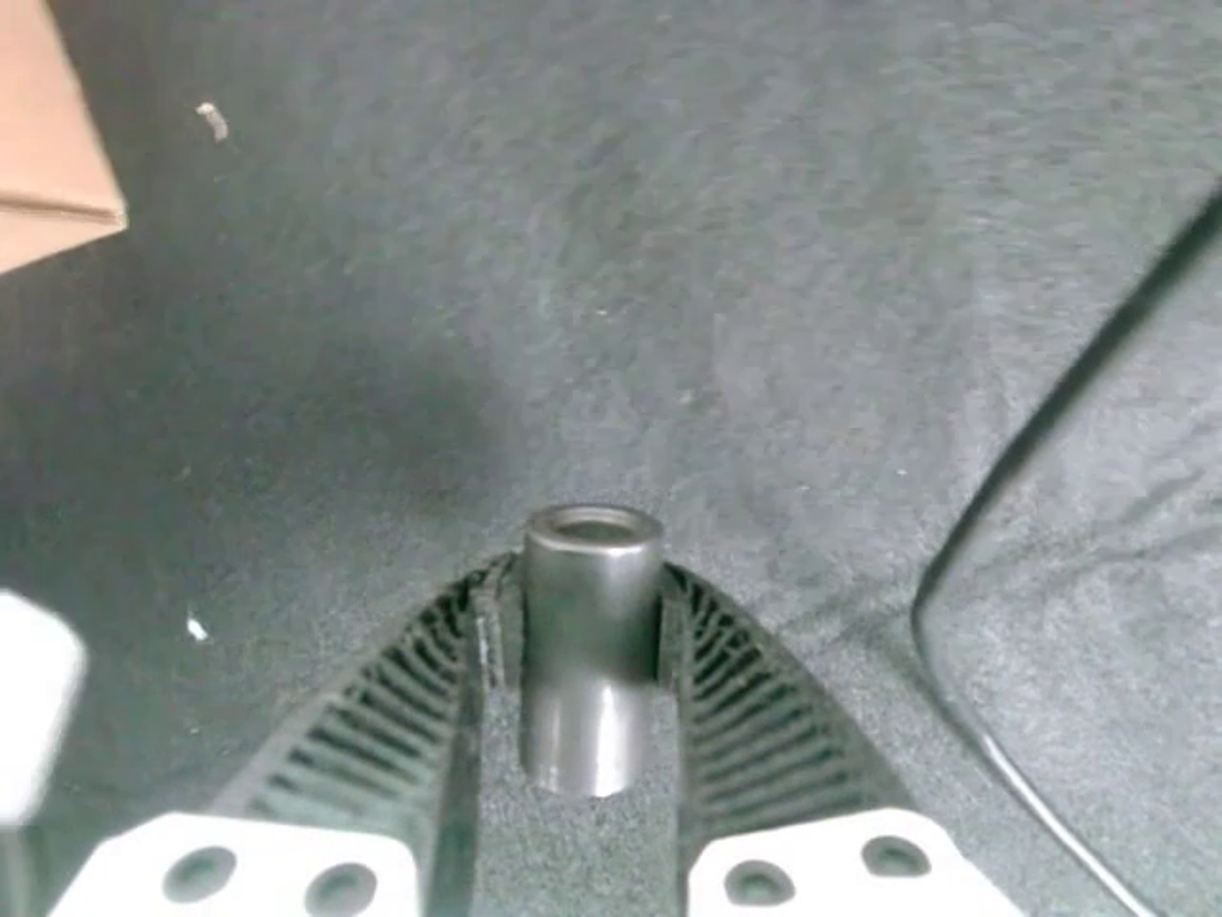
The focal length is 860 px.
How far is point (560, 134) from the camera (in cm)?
15.7
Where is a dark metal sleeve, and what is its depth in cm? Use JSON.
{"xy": [590, 639], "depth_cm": 11.5}
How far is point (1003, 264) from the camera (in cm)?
15.3
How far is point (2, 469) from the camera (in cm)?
18.3
